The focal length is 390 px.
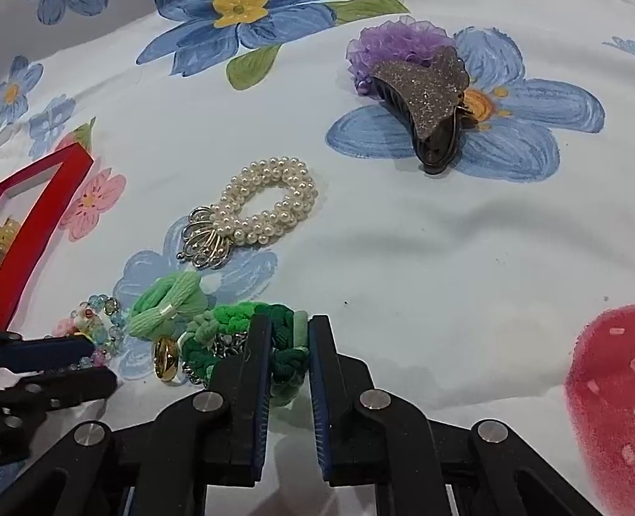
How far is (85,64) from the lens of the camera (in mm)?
438

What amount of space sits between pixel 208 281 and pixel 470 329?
0.134 metres

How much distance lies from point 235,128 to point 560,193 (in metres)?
0.225

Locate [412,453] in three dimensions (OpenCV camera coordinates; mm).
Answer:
(19, 38, 68)

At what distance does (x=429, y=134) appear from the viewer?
183mm

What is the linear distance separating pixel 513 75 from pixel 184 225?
0.248 m

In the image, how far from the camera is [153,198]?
0.262 metres

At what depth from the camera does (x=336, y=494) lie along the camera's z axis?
122 millimetres

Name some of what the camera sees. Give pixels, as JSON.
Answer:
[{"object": "green braided bracelet", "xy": [283, 321]}]

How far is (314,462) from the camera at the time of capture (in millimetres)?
133

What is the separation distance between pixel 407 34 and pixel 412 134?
3.60 inches

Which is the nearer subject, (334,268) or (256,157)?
(334,268)

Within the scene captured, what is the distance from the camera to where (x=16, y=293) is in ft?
0.816

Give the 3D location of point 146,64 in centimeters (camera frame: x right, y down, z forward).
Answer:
(-20.2, -22.9, 38.9)

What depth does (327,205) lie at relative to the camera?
206 mm

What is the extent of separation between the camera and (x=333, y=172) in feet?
0.713

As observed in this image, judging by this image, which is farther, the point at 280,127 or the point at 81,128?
the point at 81,128

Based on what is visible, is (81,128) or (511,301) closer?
(511,301)
